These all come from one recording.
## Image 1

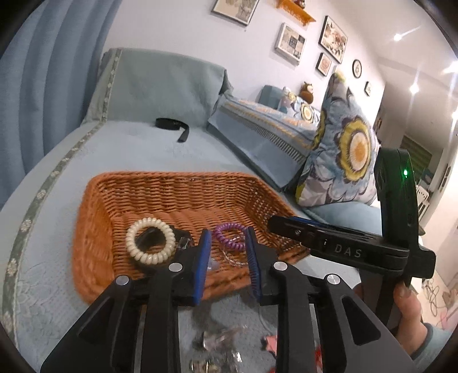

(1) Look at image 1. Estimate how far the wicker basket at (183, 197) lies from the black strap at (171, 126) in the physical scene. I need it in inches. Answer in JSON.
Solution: {"answer_in": 27.1}
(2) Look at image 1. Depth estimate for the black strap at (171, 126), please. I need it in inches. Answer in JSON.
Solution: {"answer_in": 32.8}
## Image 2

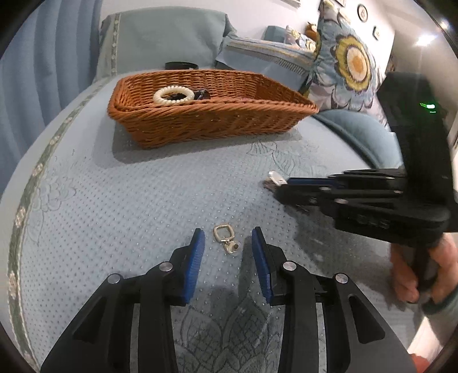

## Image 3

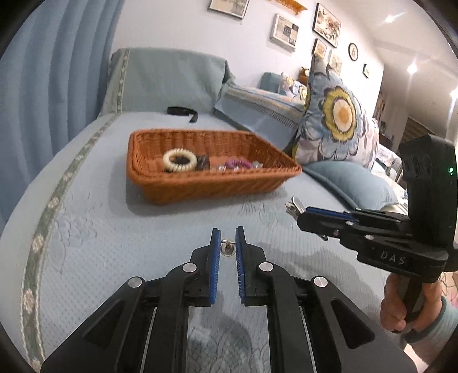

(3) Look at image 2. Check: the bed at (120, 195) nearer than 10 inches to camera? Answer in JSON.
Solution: {"answer": true}
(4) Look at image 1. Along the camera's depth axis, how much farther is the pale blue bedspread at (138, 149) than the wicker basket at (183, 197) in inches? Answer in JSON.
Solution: {"answer_in": 7.7}
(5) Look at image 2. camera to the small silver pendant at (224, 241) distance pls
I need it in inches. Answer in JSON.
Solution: {"answer_in": 5.0}
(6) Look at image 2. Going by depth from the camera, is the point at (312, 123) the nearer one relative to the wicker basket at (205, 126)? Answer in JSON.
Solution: {"answer": false}
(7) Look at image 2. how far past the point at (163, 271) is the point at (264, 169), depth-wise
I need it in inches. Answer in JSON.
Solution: {"answer_in": 4.8}
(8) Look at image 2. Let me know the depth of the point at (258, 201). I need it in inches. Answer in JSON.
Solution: {"answer_in": 6.3}
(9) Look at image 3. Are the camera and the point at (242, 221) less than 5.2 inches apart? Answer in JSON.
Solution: {"answer": false}
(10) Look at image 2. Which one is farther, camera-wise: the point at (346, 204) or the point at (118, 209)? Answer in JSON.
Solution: {"answer": "point at (118, 209)"}
